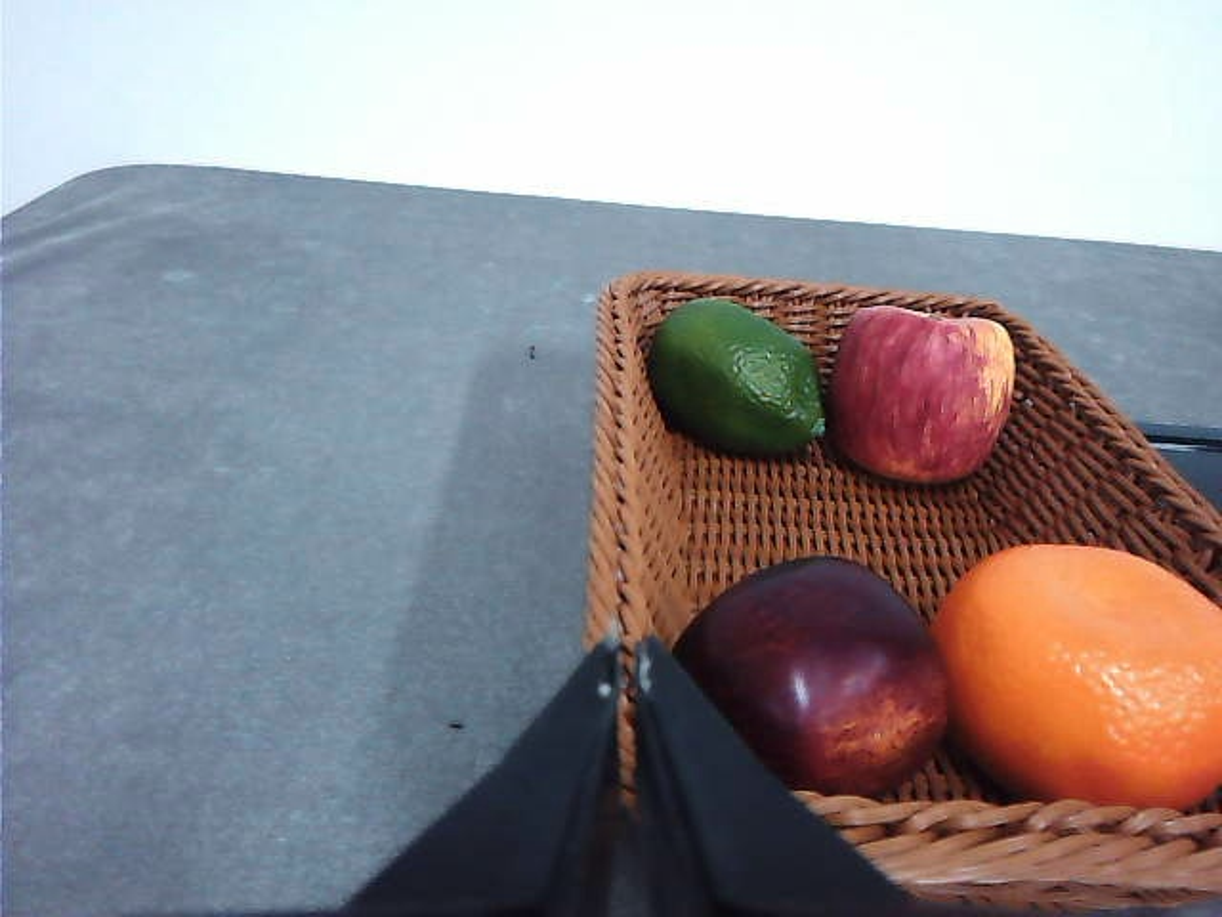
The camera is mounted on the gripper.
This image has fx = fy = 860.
[request] For a 3 cm opening, is the green fruit located at column 736, row 383 narrow enough?
[reply] nope
[request] Which of the green fruit located at column 736, row 383 and the dark red apple located at column 808, row 654 is at the greater distance from the camera?
[reply] the green fruit
[request] Need to know how long the green fruit located at column 736, row 383 is before moving on. [centimeters] Round it.
[reply] about 8 cm
